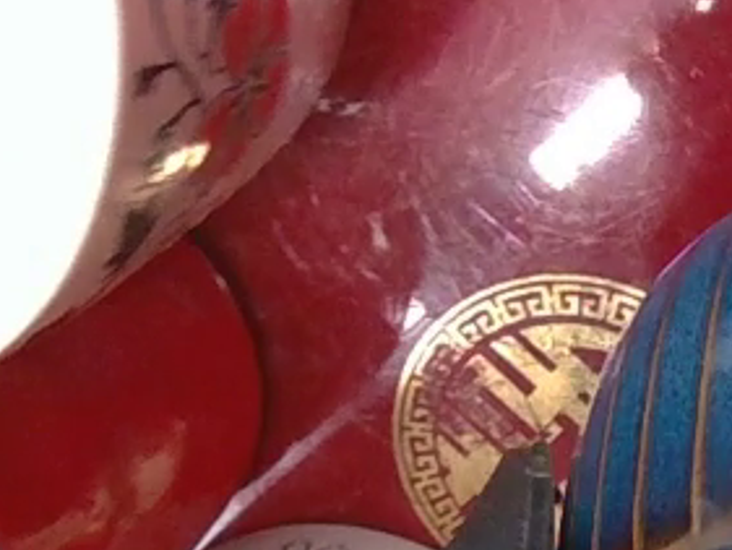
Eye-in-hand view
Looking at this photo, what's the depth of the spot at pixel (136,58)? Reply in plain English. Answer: Estimated at 108 millimeters.
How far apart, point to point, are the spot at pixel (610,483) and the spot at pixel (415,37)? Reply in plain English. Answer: approx 117 millimeters
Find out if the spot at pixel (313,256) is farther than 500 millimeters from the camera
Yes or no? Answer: No
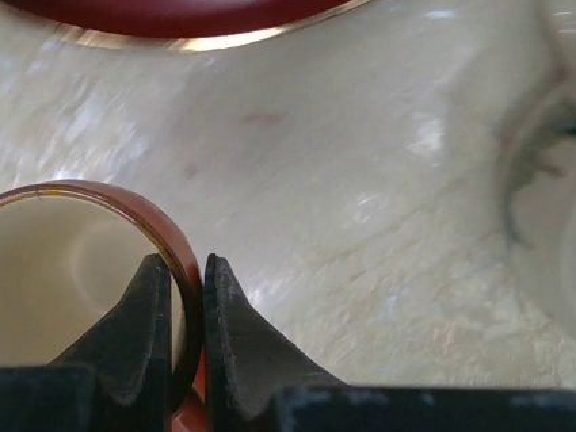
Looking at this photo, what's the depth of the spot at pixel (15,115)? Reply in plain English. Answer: Estimated at 227 millimeters.
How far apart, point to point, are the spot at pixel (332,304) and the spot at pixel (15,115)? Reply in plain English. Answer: approx 154 millimeters
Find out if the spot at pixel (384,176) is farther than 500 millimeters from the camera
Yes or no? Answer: No
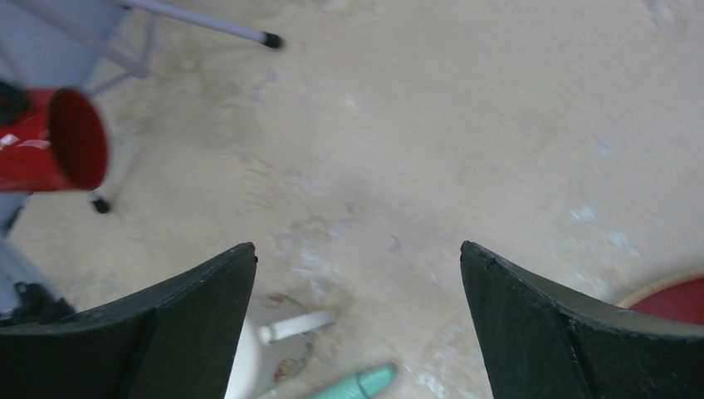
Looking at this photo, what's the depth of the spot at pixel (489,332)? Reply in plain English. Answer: Estimated at 114 millimeters.
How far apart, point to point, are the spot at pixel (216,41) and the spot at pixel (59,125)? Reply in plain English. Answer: approx 321 millimeters
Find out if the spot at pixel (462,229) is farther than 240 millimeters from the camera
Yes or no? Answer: Yes
